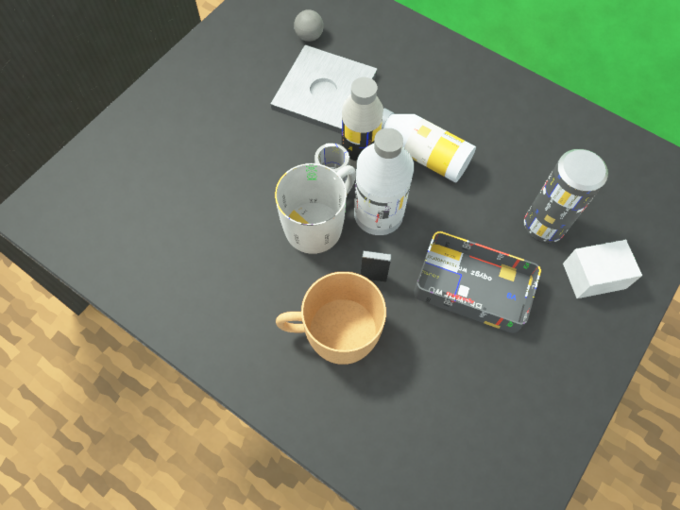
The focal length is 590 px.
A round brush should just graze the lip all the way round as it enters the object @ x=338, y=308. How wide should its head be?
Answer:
86mm
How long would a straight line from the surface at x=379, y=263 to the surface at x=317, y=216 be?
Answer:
123mm
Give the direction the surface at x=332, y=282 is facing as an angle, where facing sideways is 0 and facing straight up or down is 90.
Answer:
2 deg
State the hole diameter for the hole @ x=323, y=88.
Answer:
38mm
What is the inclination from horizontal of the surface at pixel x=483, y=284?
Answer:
0 deg
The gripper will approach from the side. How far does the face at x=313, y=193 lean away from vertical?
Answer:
4 deg
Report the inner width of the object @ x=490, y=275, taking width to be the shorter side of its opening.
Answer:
76mm
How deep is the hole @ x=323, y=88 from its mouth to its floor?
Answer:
7mm
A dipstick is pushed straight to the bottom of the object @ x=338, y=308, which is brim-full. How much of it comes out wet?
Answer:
69mm
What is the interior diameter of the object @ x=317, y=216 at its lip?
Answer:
78mm
